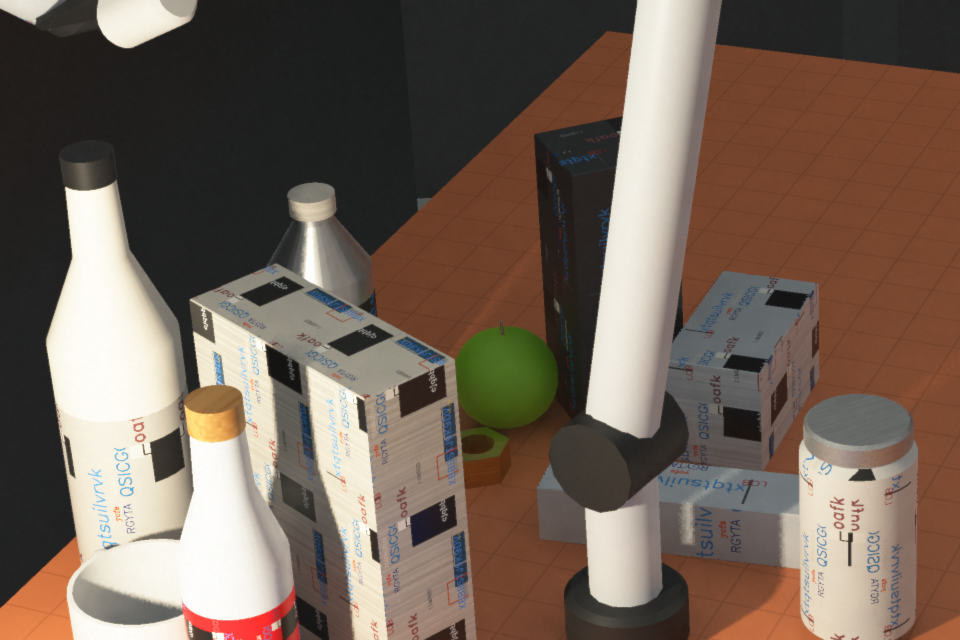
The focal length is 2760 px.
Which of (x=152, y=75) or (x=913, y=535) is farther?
(x=152, y=75)

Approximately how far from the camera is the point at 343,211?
2462mm

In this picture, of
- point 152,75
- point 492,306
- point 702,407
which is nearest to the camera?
point 702,407

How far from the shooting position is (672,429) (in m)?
1.535

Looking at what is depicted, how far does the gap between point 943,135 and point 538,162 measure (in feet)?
1.707

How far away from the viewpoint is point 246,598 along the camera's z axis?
4.712ft

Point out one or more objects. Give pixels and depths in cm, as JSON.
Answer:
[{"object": "jar", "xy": [858, 519], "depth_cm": 153.0}, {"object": "nut", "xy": [484, 457], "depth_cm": 175.1}]

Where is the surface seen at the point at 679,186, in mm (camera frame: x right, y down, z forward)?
(103, -69, 1425)

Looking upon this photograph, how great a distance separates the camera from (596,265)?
5.728 ft

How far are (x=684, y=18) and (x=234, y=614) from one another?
38.7 centimetres

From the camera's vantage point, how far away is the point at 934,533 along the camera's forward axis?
1678 mm

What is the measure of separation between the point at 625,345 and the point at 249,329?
7.99 inches

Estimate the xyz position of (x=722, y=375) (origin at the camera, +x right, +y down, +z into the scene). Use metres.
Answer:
(0.152, 0.035, 1.727)

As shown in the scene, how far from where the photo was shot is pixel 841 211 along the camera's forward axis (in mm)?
2069

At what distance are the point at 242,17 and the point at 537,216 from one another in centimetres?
32.7

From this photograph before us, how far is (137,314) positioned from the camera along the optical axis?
1.548 m

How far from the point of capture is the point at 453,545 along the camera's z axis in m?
1.495

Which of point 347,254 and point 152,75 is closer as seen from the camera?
point 347,254
